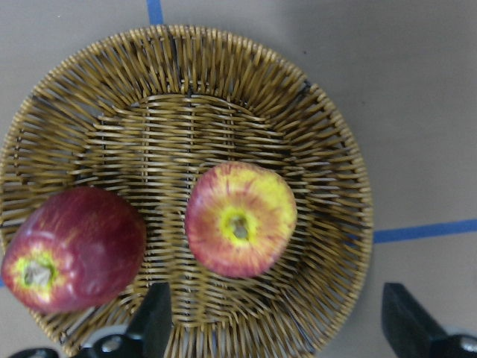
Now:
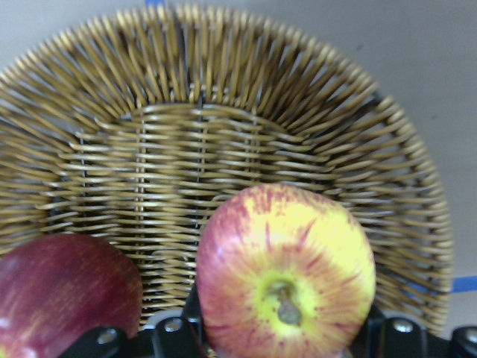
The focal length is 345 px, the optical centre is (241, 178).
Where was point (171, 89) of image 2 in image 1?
[168, 83]
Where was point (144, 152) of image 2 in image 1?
[148, 130]
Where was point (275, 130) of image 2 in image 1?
[244, 113]
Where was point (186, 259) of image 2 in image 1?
[180, 213]
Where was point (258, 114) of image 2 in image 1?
[231, 101]
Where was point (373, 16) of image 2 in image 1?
[314, 29]
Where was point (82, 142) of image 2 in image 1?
[102, 123]
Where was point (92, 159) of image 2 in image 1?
[109, 136]
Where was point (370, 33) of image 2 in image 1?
[312, 41]
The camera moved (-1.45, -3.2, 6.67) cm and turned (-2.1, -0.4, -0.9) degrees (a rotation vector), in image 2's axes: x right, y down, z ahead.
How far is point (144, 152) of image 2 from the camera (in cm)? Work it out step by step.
Same point in image 1: (148, 130)
Lens distortion: small
Corrected for the turn = (148, 130) rotated by (2.1, 0.4, 0.9) degrees = (151, 116)
Shift in y = 116 - 152 = -36 px
Pixels from centre = 116 - 178 = -62 px
Depth = (focal length × move down - pixels from centre × move ahead) / shift = (345 × (-3.2) - (-62) × 6.67) / (-36) = (-1104 - (-413.54)) / (-36) = -690.46 / (-36) = 19.2 cm
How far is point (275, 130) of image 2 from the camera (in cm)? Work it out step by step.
Same point in image 1: (244, 113)
Lens distortion: small
Corrected for the turn = (244, 113) rotated by (2.1, 0.4, 0.9) degrees = (248, 100)
Shift in y = 100 - 130 = -30 px
Pixels from centre = 100 - 178 = -78 px
Depth = (focal length × move down - pixels from centre × move ahead) / shift = (345 × (-3.2) - (-78) × 6.67) / (-30) = (-1104 - (-520.26)) / (-30) = -583.74 / (-30) = 19.5 cm
